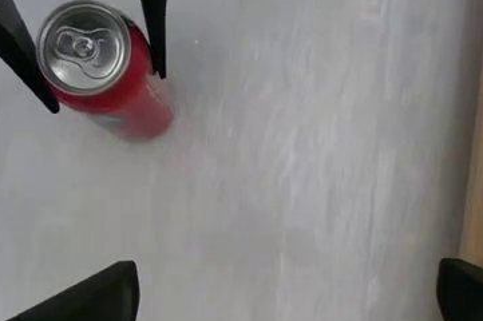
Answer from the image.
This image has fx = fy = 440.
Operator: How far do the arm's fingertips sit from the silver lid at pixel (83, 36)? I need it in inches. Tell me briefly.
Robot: The distance separating the silver lid at pixel (83, 36) from the fingertips is 8.0 inches.
